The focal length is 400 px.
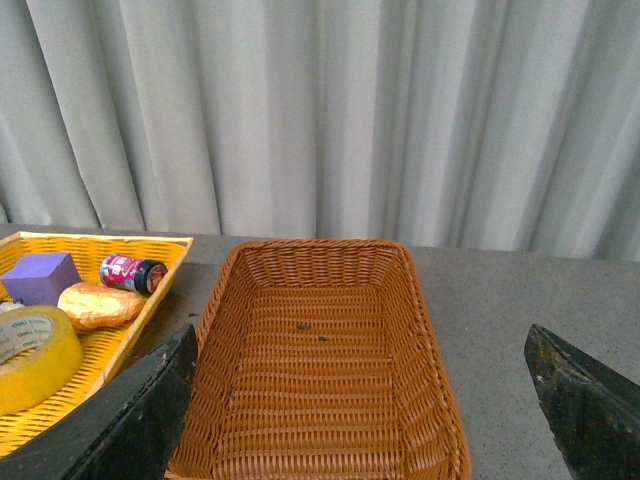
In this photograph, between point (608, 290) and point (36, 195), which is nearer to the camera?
point (608, 290)

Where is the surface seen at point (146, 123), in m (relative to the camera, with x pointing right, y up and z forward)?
(-0.262, 0.183, 0.597)

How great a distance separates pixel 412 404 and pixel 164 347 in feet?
1.088

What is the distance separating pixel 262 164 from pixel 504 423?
1.580ft

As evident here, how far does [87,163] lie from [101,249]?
0.518 feet

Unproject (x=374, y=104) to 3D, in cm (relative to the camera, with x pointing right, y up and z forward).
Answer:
(7.9, 20.4, 57.9)

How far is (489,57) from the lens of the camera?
1.865 ft

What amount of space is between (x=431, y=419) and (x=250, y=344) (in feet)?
0.716

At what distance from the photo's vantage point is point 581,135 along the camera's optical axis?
0.601 metres

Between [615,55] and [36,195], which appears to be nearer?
[615,55]

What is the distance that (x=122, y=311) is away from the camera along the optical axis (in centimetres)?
47.9

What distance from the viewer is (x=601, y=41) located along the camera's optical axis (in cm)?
54.1

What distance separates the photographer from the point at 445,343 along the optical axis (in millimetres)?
484

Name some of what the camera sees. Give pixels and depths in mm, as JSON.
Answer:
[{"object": "brown basket", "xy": [320, 260], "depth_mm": 560}, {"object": "tape", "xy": [30, 354], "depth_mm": 394}]

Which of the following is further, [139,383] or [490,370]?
[490,370]

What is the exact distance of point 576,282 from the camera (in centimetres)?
60.1

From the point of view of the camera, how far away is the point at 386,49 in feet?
1.802

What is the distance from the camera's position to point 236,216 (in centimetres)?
71.1
